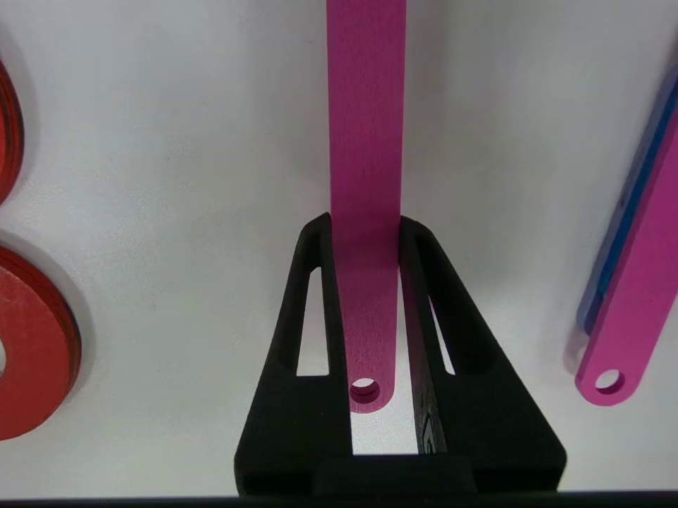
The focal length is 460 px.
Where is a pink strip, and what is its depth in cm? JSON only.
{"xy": [367, 22], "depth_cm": 9.8}
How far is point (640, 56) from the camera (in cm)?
12.7
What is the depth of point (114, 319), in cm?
14.9
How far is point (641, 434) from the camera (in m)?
0.168
